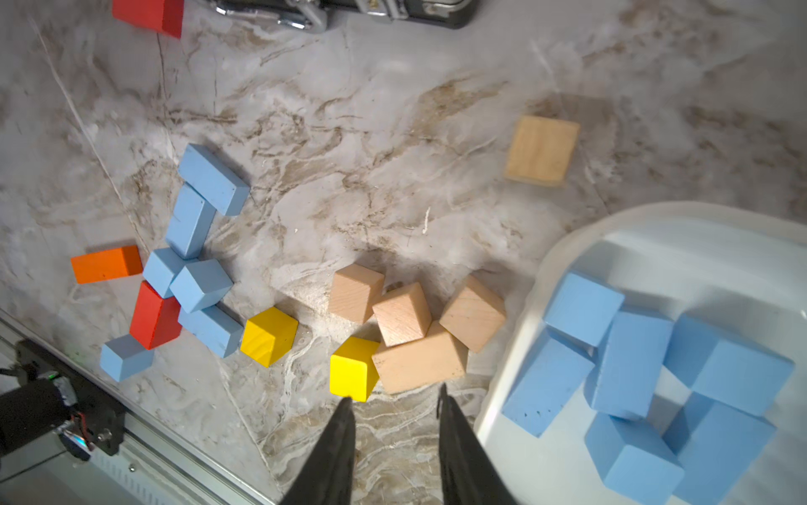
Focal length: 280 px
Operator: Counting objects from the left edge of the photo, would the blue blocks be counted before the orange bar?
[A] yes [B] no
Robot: B
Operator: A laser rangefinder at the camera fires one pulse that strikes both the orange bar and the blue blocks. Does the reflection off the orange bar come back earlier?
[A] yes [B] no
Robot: B
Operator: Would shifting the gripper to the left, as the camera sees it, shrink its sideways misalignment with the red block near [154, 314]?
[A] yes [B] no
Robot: A
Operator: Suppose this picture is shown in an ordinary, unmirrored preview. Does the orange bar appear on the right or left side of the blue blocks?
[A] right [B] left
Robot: B
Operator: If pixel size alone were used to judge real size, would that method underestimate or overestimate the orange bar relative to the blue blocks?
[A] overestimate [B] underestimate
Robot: B
